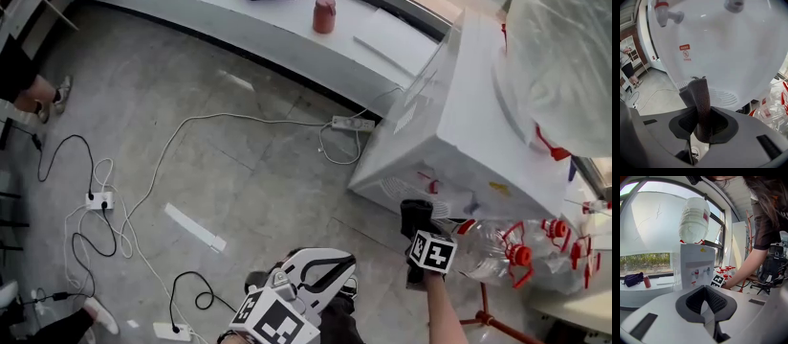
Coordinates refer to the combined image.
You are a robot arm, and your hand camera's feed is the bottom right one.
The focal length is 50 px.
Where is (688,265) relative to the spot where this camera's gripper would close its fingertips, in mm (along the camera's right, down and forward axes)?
(-95, -24, 162)

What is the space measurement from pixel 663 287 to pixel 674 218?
42.76 inches

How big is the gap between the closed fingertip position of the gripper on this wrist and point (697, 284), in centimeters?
29.8

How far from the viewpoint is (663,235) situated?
0.634 meters

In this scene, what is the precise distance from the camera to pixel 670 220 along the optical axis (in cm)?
63.4

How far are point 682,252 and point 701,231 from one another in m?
0.226

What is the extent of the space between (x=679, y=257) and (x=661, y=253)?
73.5 cm

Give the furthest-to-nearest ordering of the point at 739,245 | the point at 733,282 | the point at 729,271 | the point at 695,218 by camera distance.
1. the point at 739,245
2. the point at 729,271
3. the point at 695,218
4. the point at 733,282

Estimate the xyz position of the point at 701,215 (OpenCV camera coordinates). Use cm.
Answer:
(-1.7, -34.4, 30.5)

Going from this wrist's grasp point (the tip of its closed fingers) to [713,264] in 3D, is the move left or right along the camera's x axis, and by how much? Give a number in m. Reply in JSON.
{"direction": "right", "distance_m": 0.080}

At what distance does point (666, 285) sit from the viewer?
1.644 ft

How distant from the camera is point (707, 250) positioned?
35.0cm

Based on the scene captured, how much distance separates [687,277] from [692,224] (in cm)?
35.1

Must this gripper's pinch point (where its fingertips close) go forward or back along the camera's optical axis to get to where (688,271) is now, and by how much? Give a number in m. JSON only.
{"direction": "forward", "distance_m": 0.170}

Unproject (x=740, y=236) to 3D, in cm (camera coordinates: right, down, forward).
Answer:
(103.5, -66.5, 112.7)

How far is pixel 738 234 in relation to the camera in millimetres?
1181

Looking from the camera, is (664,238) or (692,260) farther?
(664,238)

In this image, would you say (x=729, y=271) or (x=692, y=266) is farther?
(x=729, y=271)

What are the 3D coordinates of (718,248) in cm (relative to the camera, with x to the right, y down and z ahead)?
(46.4, -38.3, 151.9)

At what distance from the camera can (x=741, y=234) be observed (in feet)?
3.595

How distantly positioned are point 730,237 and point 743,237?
16.11 inches

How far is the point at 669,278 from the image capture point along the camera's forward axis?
2.147ft

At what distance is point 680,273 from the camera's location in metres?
0.248

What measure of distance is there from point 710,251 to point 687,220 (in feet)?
0.913

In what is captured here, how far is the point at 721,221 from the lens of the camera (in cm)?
133.2

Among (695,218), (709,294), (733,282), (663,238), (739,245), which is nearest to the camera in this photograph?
(709,294)

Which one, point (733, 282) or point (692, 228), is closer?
point (733, 282)
